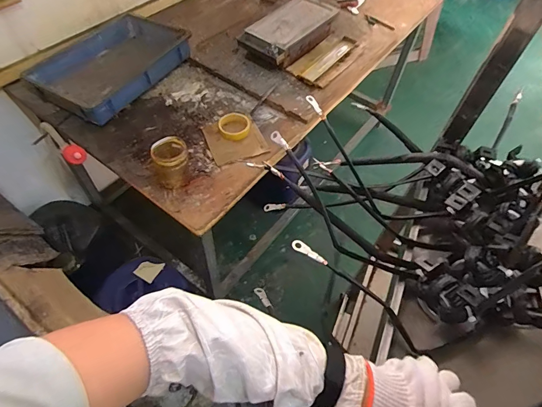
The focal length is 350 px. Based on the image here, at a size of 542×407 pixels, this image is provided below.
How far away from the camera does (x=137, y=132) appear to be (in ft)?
3.337

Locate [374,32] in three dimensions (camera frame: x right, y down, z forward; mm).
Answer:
(416, -687, 1404)

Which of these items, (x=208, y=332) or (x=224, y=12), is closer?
(x=208, y=332)

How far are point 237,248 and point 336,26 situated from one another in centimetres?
110.0

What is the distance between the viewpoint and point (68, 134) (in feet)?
3.326

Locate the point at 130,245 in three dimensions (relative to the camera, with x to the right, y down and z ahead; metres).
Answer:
(-0.642, 0.193, 1.598)

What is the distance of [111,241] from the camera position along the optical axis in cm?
155.0

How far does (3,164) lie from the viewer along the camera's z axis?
4.010 ft

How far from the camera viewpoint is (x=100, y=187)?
1.673 meters

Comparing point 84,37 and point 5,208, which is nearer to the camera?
point 5,208

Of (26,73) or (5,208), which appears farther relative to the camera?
(26,73)

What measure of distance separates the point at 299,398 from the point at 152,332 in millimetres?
159

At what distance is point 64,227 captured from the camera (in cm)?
135.5

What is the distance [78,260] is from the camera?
1312mm

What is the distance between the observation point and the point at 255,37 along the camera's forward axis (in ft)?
3.889

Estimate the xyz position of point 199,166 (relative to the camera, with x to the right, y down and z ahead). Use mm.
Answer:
(-196, -100, 962)

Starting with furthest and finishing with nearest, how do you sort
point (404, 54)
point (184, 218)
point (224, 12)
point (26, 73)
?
point (404, 54)
point (224, 12)
point (26, 73)
point (184, 218)

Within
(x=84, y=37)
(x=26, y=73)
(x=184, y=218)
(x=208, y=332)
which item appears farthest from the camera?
(x=84, y=37)

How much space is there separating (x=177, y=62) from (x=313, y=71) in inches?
18.28

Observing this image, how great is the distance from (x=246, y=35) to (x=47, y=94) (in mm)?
646

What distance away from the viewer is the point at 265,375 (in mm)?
332

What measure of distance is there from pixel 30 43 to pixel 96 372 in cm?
120.2

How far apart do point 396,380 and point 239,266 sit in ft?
3.981
